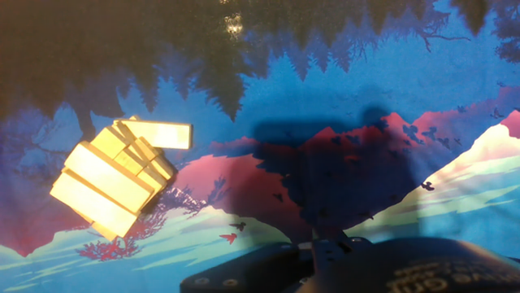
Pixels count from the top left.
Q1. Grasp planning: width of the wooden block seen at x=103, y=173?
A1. Approximately 2.8 cm

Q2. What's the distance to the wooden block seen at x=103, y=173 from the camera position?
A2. Approximately 32.9 cm

